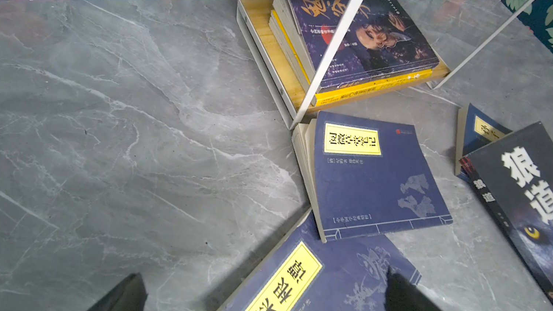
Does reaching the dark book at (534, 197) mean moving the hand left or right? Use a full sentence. To reach the dark book at (534, 197), the hand has to go right.
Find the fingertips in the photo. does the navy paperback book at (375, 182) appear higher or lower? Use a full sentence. The navy paperback book at (375, 182) is higher in the photo.
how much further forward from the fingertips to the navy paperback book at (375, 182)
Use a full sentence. Projected onto the approach axis, the distance from the fingertips to the navy paperback book at (375, 182) comes to 180 mm.
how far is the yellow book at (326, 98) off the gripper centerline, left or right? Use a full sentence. With respect to the gripper tips, the lateral displacement of the yellow book at (326, 98) is 75 mm right.
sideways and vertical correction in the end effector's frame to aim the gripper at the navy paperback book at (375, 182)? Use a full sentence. The alignment correction needed for the navy paperback book at (375, 182) in the gripper's frame is 131 mm right and 77 mm down.
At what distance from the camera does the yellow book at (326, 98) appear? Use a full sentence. Measured from the camera, the yellow book at (326, 98) is 297 mm away.
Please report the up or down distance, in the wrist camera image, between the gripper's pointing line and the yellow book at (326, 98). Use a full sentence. To bring the jaws onto the yellow book at (326, 98) vertically in the wrist view, the gripper should travel 5 mm up.
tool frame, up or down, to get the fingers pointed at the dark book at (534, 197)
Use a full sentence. To aim directly at the dark book at (534, 197), the end effector must shift, in its own frame, down.
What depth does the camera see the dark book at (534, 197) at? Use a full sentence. Relative to the camera, the dark book at (534, 197) sits at a depth of 325 mm.
